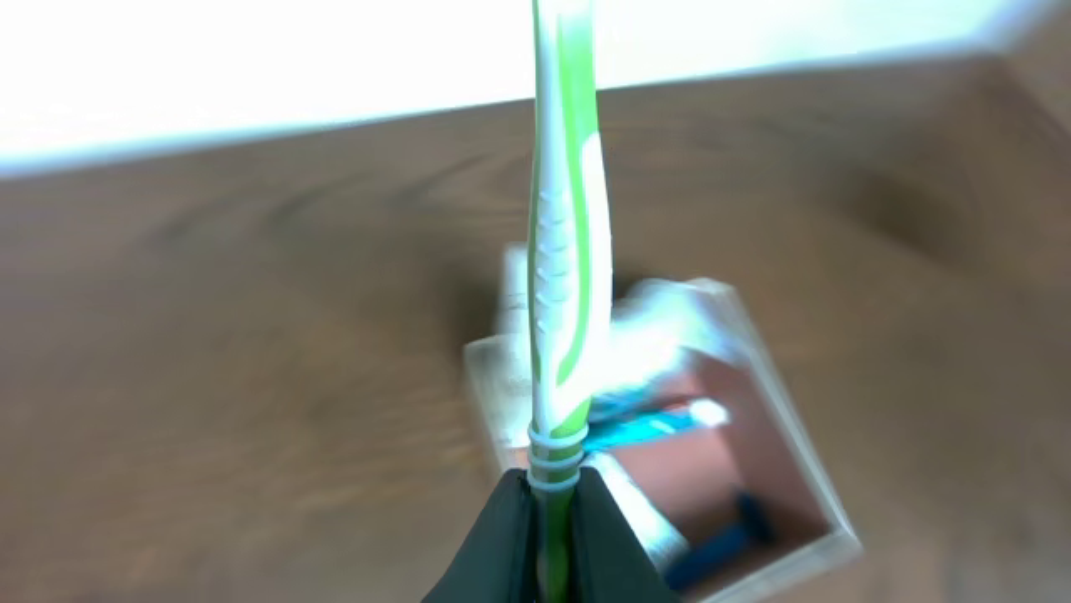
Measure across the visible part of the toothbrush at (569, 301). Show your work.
Physical span: about 1.3 cm
Opposite edges: (529, 301), (609, 301)
Span in pixels = 609 - 529 = 80 px
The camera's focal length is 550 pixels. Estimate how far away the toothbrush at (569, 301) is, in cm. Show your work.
Distance from the camera = focal length * physical span / span in pixels = 550 * 1.3 / 80 = 8.9 cm
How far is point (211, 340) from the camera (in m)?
0.42
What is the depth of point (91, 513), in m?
0.35
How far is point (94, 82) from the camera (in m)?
0.40
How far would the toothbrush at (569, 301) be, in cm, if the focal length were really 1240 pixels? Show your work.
Distance from the camera = focal length * physical span / span in pixels = 1240 * 1.3 / 80 = 20.1 cm
